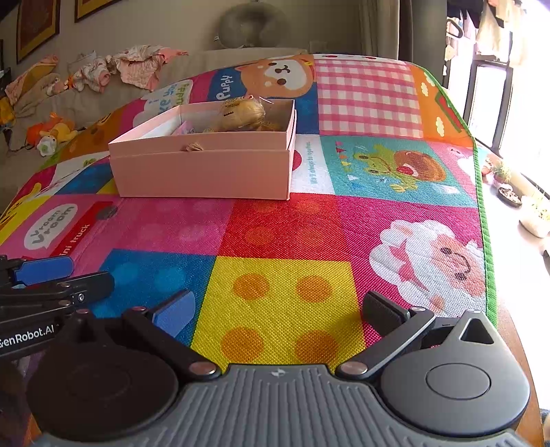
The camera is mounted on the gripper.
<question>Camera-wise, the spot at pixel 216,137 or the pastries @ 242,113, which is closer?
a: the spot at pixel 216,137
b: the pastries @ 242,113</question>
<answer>a</answer>
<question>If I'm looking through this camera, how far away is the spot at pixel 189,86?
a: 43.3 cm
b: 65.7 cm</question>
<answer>a</answer>
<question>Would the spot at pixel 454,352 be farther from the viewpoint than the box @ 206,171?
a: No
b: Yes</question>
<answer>a</answer>
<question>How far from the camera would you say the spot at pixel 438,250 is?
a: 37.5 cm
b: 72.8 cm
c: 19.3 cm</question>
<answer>c</answer>
